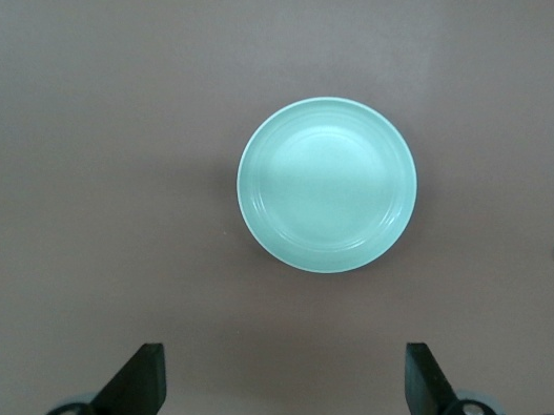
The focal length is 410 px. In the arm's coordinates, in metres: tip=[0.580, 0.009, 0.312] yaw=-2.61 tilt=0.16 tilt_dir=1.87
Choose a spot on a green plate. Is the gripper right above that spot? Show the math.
Green plate: at (326, 180)
Where the gripper would land: (313, 186)
Offset right in the picture ≈ 0.015 m
Offset up in the picture ≈ 0.006 m
Picture right, in the arm's axes = (cos(yaw), sin(yaw)) = (cos(-2.61), sin(-2.61)) = (-0.862, -0.507)
Picture up, in the arm's axes = (-sin(yaw), cos(yaw)) = (0.507, -0.862)
Move = offset right × picture right + offset up × picture up = 0.015 × (-0.862, -0.507) + 0.006 × (0.507, -0.862) = (-0.010, -0.013) m
Goal = tip + move = (0.580, 0.009) + (-0.010, -0.013) = (0.570, -0.004) m
Length of the move = √((-0.010)² + (-0.013)²) = 0.016 m
Lined up (within 0.02 m)? 0.016 < 0.02, so yes
